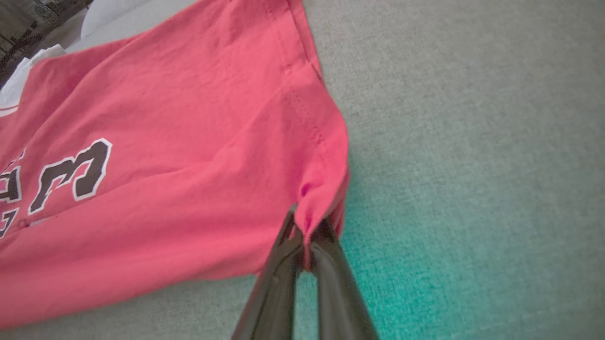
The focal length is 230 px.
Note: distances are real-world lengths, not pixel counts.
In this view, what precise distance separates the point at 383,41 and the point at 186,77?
0.434 feet

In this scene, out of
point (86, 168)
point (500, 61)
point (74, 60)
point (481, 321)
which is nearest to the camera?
point (481, 321)

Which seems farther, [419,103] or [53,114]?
[53,114]

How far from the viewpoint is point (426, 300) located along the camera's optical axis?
100mm

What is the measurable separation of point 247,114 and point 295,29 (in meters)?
0.067

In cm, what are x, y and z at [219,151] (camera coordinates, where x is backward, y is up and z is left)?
(-13.6, 2.2, 4.9)

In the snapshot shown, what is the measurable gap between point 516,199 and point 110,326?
0.219 metres

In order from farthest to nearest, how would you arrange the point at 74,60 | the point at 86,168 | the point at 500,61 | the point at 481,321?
1. the point at 74,60
2. the point at 86,168
3. the point at 500,61
4. the point at 481,321

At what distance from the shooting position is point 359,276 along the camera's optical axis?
0.351 feet

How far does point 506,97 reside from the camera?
0.111 metres

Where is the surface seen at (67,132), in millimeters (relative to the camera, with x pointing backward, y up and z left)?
(-165, 42, 173)

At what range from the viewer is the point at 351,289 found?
0.063m

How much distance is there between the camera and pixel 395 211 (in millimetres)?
109

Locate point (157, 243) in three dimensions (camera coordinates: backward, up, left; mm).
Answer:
(-122, -29, 77)

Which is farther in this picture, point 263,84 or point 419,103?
point 263,84

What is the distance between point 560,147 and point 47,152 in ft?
1.026

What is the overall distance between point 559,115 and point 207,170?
172 mm

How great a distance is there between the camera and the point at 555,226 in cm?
9.3

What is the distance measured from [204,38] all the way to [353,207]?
161mm

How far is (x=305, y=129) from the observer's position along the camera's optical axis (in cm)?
11.3

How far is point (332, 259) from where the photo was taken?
71 millimetres

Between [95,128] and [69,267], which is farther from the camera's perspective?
[95,128]

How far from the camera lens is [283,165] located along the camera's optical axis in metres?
0.114
